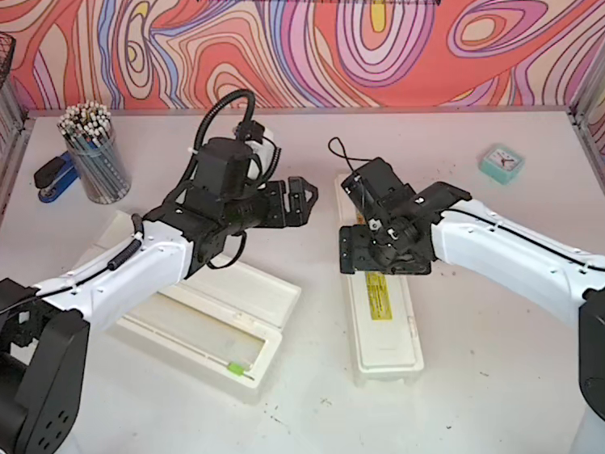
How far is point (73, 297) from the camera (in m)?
0.502
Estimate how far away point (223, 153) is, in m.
0.687
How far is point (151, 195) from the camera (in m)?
1.092
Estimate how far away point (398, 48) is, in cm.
116.0
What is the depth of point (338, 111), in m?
1.263
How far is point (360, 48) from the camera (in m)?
1.161
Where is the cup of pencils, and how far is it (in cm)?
(88, 128), 95.3 cm
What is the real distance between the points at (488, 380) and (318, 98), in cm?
63.1
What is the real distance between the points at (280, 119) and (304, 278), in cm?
38.7
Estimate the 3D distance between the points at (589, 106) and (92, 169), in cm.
99.7
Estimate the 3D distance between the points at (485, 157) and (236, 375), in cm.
63.4
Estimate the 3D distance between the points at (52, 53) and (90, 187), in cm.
29.6
